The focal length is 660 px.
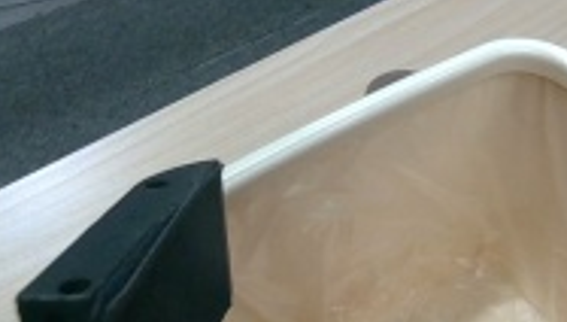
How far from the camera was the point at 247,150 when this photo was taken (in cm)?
39.9

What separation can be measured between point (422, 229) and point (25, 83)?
52.16 inches

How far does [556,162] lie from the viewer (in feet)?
0.780

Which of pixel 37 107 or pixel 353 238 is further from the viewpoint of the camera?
pixel 37 107

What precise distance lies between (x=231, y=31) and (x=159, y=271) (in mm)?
1457

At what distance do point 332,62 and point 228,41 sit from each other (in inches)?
42.14

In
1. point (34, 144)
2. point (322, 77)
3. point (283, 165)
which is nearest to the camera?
point (283, 165)

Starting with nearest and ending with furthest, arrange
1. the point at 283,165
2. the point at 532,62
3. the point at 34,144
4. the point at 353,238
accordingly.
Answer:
the point at 283,165
the point at 532,62
the point at 353,238
the point at 34,144

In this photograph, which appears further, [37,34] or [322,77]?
[37,34]

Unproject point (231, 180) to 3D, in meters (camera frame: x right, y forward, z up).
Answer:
(-0.013, 0.188, -0.005)

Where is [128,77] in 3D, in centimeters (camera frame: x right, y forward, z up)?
(-30.7, 143.7, 17.2)

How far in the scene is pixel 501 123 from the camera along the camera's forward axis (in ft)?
0.783

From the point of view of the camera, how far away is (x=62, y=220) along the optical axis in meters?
0.380

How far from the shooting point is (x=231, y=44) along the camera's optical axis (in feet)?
4.849

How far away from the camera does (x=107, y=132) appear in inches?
52.61

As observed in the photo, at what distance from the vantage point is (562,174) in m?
0.239

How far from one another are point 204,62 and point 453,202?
1.227 meters

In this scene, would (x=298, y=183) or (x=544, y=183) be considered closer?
(x=298, y=183)

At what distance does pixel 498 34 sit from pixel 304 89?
0.144m

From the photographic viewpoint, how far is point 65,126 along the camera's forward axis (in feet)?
4.449

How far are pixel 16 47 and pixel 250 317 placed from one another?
4.718 ft

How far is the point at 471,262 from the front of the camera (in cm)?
30.0

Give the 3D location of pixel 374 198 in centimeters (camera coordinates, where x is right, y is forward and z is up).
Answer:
(3.3, 23.2, -1.3)
